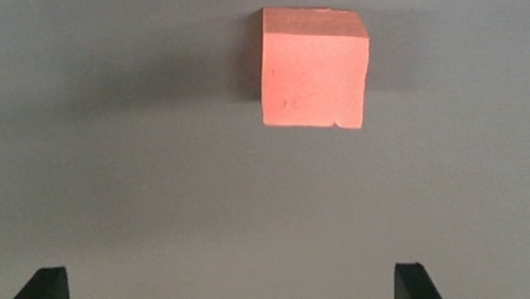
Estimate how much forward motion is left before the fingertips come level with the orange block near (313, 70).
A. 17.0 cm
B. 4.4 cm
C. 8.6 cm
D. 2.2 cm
A

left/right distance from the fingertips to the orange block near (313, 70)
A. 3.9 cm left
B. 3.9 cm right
B

